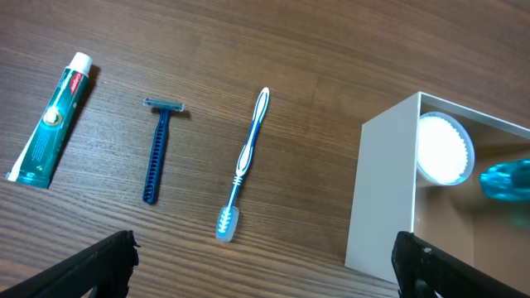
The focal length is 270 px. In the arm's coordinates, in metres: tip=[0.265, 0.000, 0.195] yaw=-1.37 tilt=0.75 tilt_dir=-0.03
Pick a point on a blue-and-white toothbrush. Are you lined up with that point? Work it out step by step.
Blue-and-white toothbrush: at (227, 222)
Where the gripper would land if lowered vertically: (224, 230)
Error right in the picture ≈ 0.002 m
Error up in the picture ≈ 0.009 m
Picture right, in the arm's axes = (cos(yaw), sin(yaw)) = (cos(-1.37), sin(-1.37)) = (0.199, -0.980)
Picture up, in the arm's axes = (-sin(yaw), cos(yaw)) = (0.980, 0.199)
Move = error right · picture right + error up · picture up = 0.002 · (0.199, -0.980) + 0.009 · (0.980, 0.199) = (0.009, 0.000) m
Goal = tip + move = (0.265, 0.000) + (0.009, 0.000) = (0.274, 0.000) m
Distance to move = √(0.009² + 0.000²) = 0.009 m
Lined up (within 0.02 m)? 0.009 < 0.02, so yes
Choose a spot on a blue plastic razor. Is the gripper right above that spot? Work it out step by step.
Blue plastic razor: at (166, 107)
Where the gripper would land if lowered vertically: (224, 230)
Error right in the picture ≈ -0.070 m
Error up in the picture ≈ 0.131 m
Picture right, in the arm's axes = (cos(yaw), sin(yaw)) = (cos(-1.37), sin(-1.37)) = (0.199, -0.980)
Picture up, in the arm's axes = (-sin(yaw), cos(yaw)) = (0.980, 0.199)
Move = error right · picture right + error up · picture up = -0.070 · (0.199, -0.980) + 0.131 · (0.980, 0.199) = (0.114, 0.095) m
Goal = tip + move = (0.265, 0.000) + (0.114, 0.095) = (0.379, 0.095) m
Distance to move = √(0.114² + 0.095²) = 0.148 m
Lined up (within 0.02 m)? 0.148 ≥ 0.02, so no
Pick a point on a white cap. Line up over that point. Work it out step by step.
White cap: at (81, 61)
Where the gripper would land if lowered vertically: (224, 230)
Error right in the picture ≈ -0.161 m
Error up in the picture ≈ 0.171 m
Picture right, in the arm's axes = (cos(yaw), sin(yaw)) = (cos(-1.37), sin(-1.37)) = (0.199, -0.980)
Picture up, in the arm's axes = (-sin(yaw), cos(yaw)) = (0.980, 0.199)
Move = error right · picture right + error up · picture up = -0.161 · (0.199, -0.980) + 0.171 · (0.980, 0.199) = (0.136, 0.192) m
Goal = tip + move = (0.265, 0.000) + (0.136, 0.192) = (0.401, 0.192) m
Distance to move = √(0.136² + 0.192²) = 0.235 m
Already lined up (within 0.02 m)? 0.235 ≥ 0.02, so no
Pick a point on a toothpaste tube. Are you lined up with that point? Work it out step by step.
Toothpaste tube: at (31, 170)
Where the gripper would land if lowered vertically: (224, 230)
Error right in the picture ≈ -0.189 m
Error up in the picture ≈ 0.054 m
Picture right, in the arm's axes = (cos(yaw), sin(yaw)) = (cos(-1.37), sin(-1.37)) = (0.199, -0.980)
Picture up, in the arm's axes = (-sin(yaw), cos(yaw)) = (0.980, 0.199)
Move = error right · picture right + error up · picture up = -0.189 · (0.199, -0.980) + 0.054 · (0.980, 0.199) = (0.015, 0.196) m
Goal = tip + move = (0.265, 0.000) + (0.015, 0.196) = (0.280, 0.196) m
Distance to move = √(0.015² + 0.196²) = 0.197 m
Lined up (within 0.02 m)? 0.197 ≥ 0.02, so no
